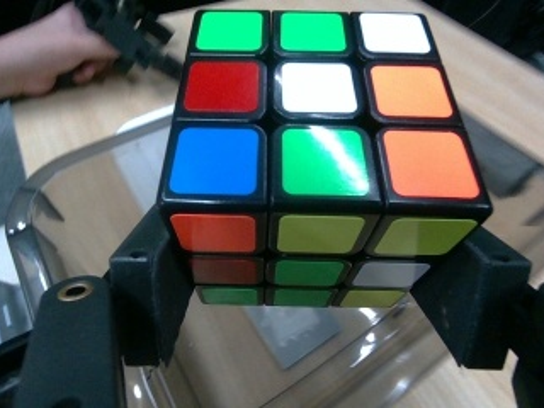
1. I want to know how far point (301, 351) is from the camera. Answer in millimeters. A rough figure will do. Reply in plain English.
The camera sees point (301, 351) at a depth of 254mm.
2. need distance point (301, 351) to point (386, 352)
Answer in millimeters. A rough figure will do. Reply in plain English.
The estimated distance from point (386, 352) to point (301, 351) is 59mm.
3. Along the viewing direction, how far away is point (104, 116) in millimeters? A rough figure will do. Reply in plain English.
Seen from the camera, point (104, 116) lies at a depth of 392mm.
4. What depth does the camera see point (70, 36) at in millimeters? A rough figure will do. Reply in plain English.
From where the picture was taken, point (70, 36) is about 360mm away.
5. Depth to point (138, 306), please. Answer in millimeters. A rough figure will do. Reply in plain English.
From where the picture was taken, point (138, 306) is about 70mm away.
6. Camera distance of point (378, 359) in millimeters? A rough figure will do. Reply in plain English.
Measured from the camera, point (378, 359) is 254mm away.
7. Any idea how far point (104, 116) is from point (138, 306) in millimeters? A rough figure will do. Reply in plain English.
The vector from point (104, 116) to point (138, 306) has a length of 375mm.
